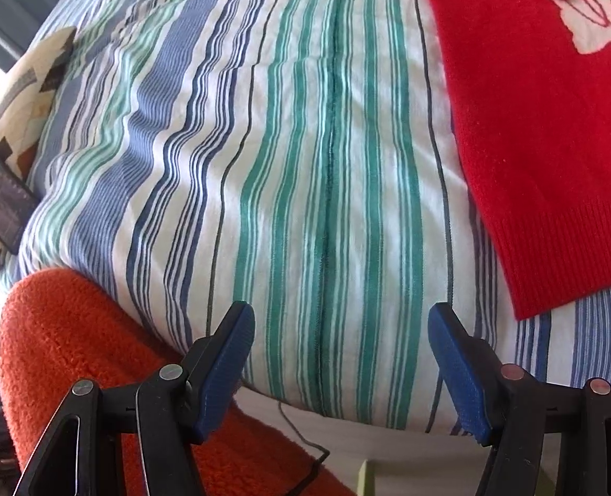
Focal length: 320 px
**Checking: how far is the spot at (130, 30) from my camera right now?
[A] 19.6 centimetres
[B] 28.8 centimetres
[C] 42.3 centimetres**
B

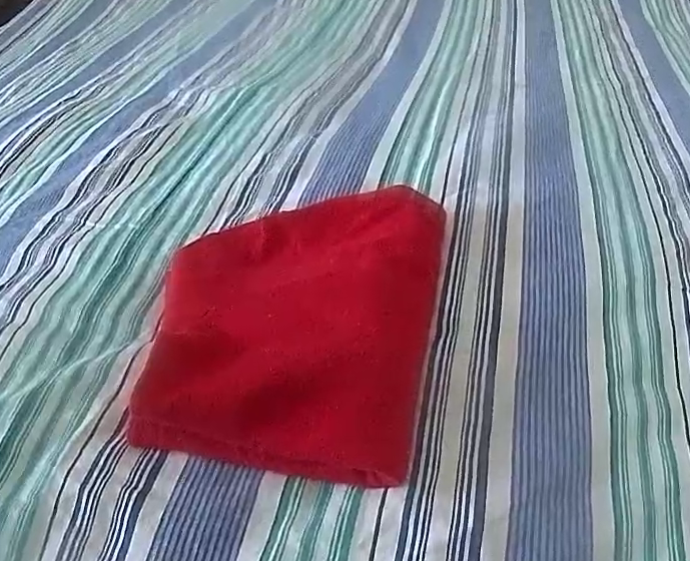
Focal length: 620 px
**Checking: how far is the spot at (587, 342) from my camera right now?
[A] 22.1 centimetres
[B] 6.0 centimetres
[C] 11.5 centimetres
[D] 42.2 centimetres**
D

